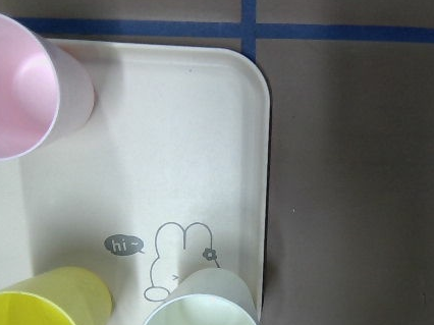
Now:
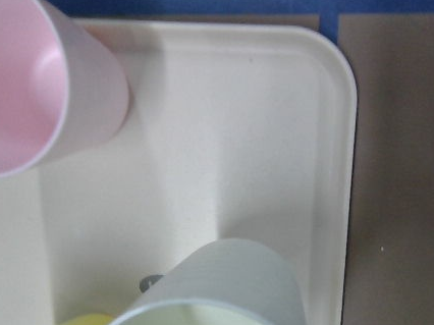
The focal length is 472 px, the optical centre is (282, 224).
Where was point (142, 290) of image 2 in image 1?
[106, 247]
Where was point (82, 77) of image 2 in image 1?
[68, 87]
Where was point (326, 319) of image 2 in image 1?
[252, 265]
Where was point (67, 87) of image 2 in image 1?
[61, 95]
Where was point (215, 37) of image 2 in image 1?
[162, 52]
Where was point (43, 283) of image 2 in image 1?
[25, 245]
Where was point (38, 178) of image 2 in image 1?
[19, 161]
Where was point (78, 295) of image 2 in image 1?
[55, 254]
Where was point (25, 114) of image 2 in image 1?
[12, 110]
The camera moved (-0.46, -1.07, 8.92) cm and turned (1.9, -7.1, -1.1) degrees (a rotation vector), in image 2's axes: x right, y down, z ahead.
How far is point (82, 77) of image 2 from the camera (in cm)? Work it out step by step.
In image 1: (68, 87)
Lens distortion: small
Without the rotation = (68, 87) rotated by (-1.9, 7.1, 1.1) degrees = (139, 106)
Parallax in x = 139 - 82 = 57 px
Pixels from centre = 139 - 282 = -143 px
Depth = (focal length · move right - pixels from centre · move ahead) / parallax = (472 · (-0.46) - (-143) · 8.92) / 57 = (-217.12 - (-1275.56)) / 57 = 1058.44 / 57 = 18.6 cm
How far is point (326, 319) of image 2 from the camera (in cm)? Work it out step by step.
In image 1: (252, 265)
Lens distortion: small
Without the rotation = (252, 265) rotated by (-1.9, 7.1, 1.1) degrees = (310, 281)
Parallax in y = 281 - 319 = -38 px
Pixels from centre = 281 - 224 = 57 px
Depth = (focal length · move down - pixels from centre · move ahead) / parallax = (472 · (-1.07) - 57 · 8.92) / (-38) = (-505.04 - 508.44) / (-38) = -1013.48 / (-38) = 26.7 cm
